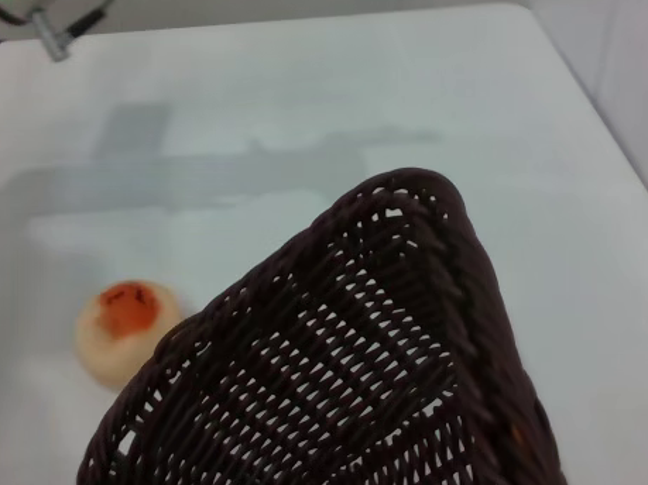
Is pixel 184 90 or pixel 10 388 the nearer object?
pixel 10 388

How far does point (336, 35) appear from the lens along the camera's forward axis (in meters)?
0.837

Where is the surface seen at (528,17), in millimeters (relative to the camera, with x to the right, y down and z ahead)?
(204, -225, 851)

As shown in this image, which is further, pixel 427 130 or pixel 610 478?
pixel 427 130

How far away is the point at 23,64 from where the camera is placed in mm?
815

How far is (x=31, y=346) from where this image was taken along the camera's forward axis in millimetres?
549

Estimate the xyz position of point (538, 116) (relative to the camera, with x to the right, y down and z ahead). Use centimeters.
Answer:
(18.1, -10.7, 71.9)

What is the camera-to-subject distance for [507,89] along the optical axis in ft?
2.465

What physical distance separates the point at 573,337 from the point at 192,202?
0.295m

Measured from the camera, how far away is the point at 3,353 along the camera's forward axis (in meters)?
0.546

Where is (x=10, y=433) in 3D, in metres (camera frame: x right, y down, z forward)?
(-0.180, 0.110, 0.499)

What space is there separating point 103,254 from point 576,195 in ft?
1.143

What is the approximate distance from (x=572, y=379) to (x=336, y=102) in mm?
344

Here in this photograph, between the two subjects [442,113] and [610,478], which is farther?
[442,113]

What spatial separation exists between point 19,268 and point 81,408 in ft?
0.466

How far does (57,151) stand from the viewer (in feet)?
2.328

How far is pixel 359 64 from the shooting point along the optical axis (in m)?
0.795

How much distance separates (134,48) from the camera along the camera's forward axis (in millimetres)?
831

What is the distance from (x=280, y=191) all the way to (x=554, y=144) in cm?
22.4

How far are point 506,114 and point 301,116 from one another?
0.571ft

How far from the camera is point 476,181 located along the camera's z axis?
25.75 inches
